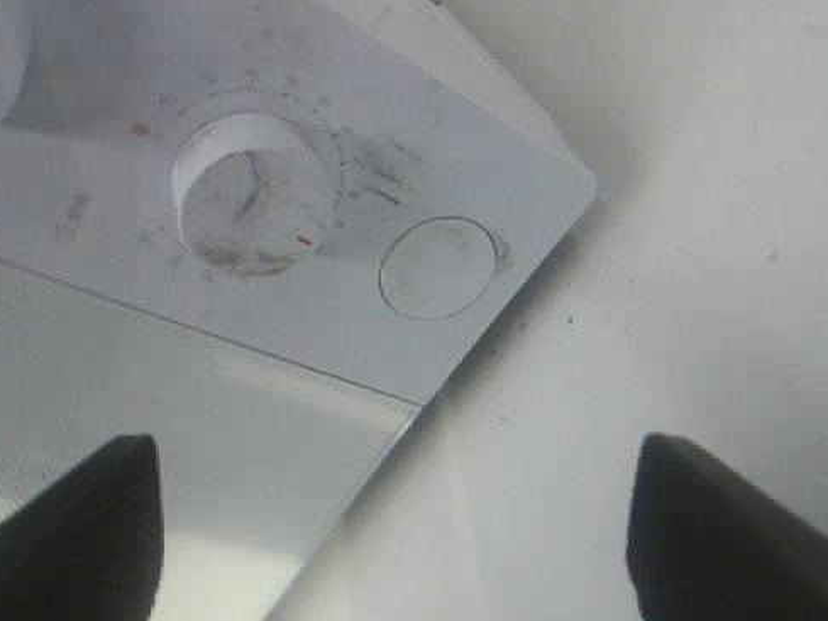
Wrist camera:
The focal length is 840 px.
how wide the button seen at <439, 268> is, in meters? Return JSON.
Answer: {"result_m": 0.035}
